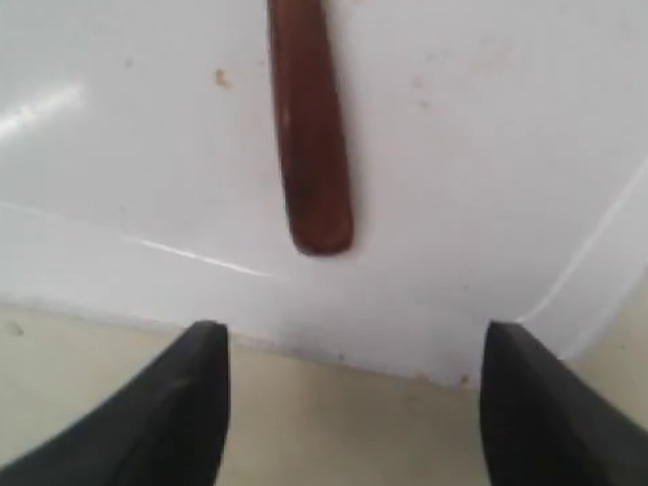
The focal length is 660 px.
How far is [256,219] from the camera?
0.156 m

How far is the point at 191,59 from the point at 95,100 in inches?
0.83

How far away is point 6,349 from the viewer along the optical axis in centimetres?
16.7

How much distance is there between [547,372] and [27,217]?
11.2cm

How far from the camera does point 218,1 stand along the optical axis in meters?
0.126

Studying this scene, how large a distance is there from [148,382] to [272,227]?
0.224 ft

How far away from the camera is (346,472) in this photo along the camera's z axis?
0.213 meters

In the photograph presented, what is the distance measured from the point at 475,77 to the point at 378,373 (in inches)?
3.53

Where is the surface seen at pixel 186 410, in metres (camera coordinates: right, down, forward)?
(-0.019, 0.023, 0.095)

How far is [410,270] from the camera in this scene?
0.172 meters

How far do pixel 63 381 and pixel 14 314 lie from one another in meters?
0.023

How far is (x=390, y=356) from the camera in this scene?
0.616 ft

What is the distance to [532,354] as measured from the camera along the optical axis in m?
0.102

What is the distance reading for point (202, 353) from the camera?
103 mm

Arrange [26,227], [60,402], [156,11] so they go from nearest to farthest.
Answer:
[156,11] < [26,227] < [60,402]

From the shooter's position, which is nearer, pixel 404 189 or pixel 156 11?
pixel 156 11

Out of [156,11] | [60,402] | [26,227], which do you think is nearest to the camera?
[156,11]

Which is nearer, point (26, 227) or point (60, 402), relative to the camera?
point (26, 227)

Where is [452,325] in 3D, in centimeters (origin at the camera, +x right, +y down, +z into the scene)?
(3.6, 2.3, 18.6)

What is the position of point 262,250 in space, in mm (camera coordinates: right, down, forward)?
(-15, 2, 161)

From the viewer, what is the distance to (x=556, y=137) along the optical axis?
0.156 meters

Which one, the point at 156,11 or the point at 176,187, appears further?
the point at 176,187

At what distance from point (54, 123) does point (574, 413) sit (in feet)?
0.362
